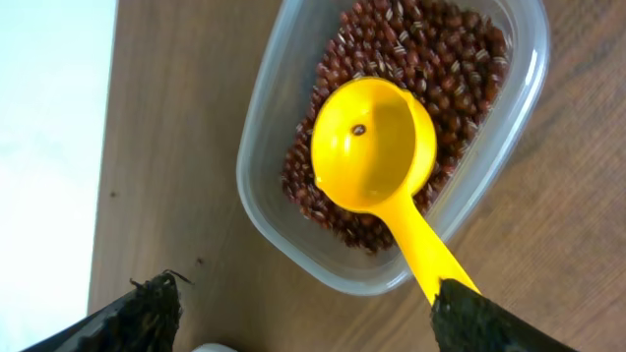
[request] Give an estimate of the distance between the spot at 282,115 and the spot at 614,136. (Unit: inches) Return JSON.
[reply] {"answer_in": 6.7}
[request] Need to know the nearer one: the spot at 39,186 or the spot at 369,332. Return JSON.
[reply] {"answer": "spot at 369,332"}
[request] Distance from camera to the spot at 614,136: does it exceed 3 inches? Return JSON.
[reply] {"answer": true}
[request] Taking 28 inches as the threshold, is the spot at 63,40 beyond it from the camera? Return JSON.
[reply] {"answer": false}
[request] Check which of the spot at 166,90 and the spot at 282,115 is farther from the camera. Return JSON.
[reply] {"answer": "spot at 166,90"}
